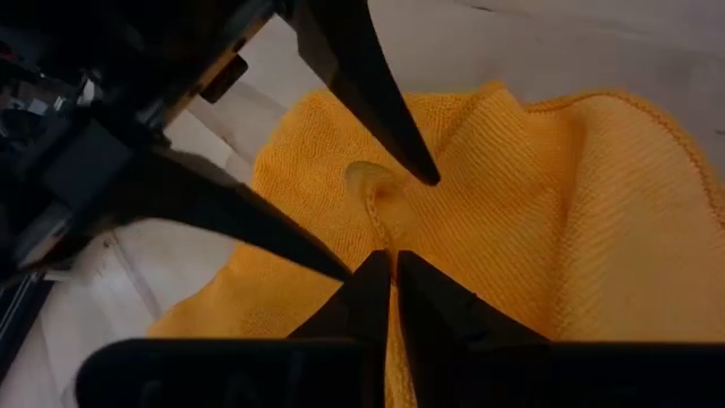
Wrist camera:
<question>Is the fingertip distance to the orange towel at [568, 221] shorter than 2.7 centimetres?</question>
<answer>no</answer>
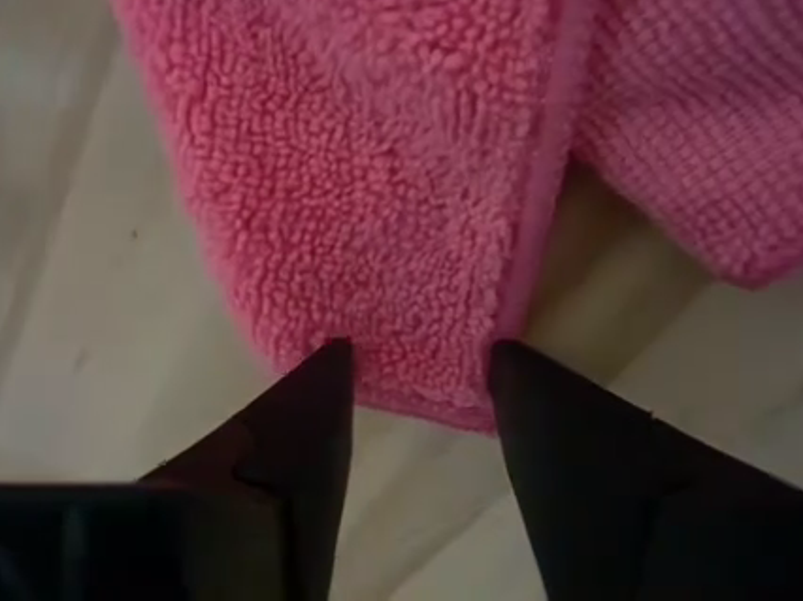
<question>Is the fingertip distance to the limp pink towel at [391, 63] shorter than 2.5 centimetres?</question>
<answer>no</answer>
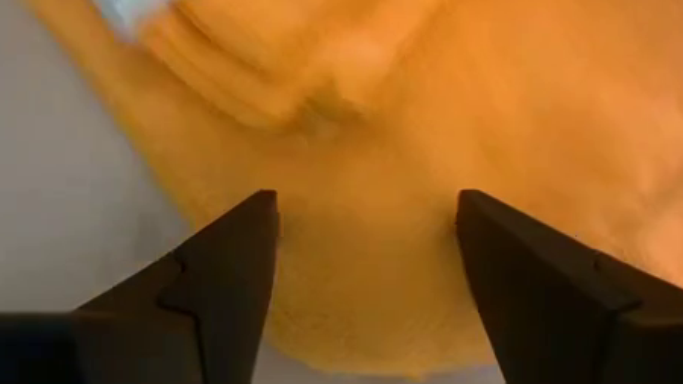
<question>Is the fingertip distance to the orange towel at [597, 93] shorter than 2 centimetres?</question>
<answer>no</answer>
